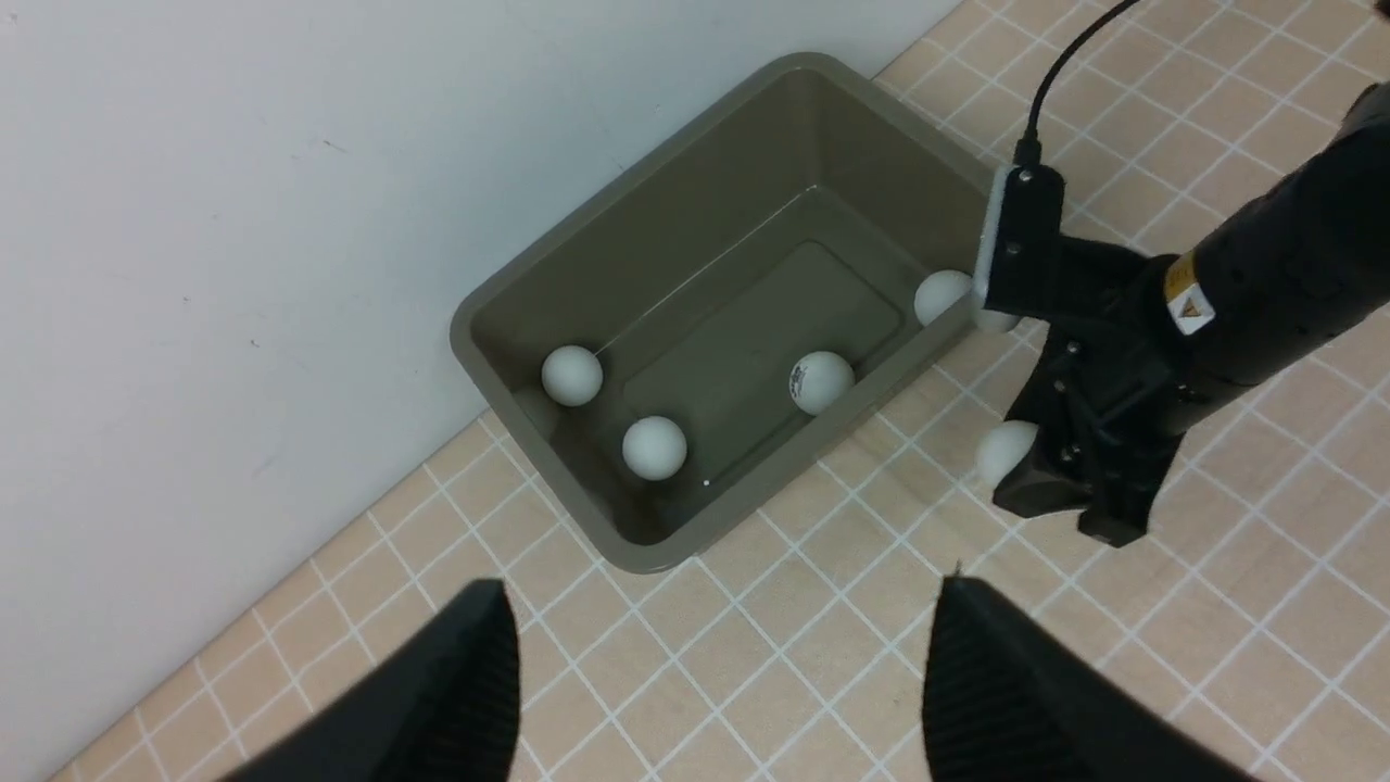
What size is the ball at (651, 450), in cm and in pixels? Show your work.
Actual span ≈ 3.9 cm
Edge pixels: (632, 470), (677, 425)
Span in the image = √((677 − 632)² + (470 − 425)²) = 64 px
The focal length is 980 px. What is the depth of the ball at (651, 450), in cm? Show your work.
Depth = focal length × actual span / span in the image = 980 × 3.9 / 64 = 59.7 cm
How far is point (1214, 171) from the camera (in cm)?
62.4
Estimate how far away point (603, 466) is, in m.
0.62
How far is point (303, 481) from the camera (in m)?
0.62
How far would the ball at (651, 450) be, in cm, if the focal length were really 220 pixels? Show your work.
Depth = focal length × actual span / span in the image = 220 × 3.9 / 64 = 13.4 cm
